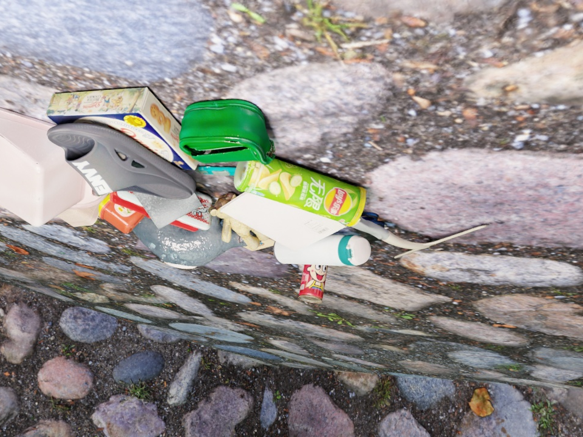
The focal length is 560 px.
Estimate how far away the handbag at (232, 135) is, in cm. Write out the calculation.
Opposite edges: (179, 142), (273, 142)
Actual size ≈ 14.2 cm
Size in pixels = 273 - 179 = 94 px
Distance = focal length * actual size / size in pixels = 560 * 14.2 / 94 = 84.6 cm
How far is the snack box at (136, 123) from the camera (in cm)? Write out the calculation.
Opposite edges: (47, 108), (199, 163)
Actual size ≈ 26.2 cm
Size in pixels = sqrt((199 - 47)^2 + (163 - 108)^2) = 162 px
Distance = focal length * actual size / size in pixels = 560 * 26.2 / 162 = 90.6 cm
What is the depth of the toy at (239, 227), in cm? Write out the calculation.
Opposite edges: (218, 197), (261, 249)
Actual size ≈ 13.7 cm
Size in pixels = sqrt((261 - 218)^2 + (249 - 197)^2) = 67 px
Distance = focal length * actual size / size in pixels = 560 * 13.7 / 67 = 114.5 cm
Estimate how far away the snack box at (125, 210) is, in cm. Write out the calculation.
Opposite edges: (102, 200), (138, 223)
Actual size ≈ 8.8 cm
Size in pixels = sqrt((138 - 102)^2 + (223 - 200)^2) = 43 px
Distance = focal length * actual size / size in pixels = 560 * 8.8 / 43 = 114.6 cm
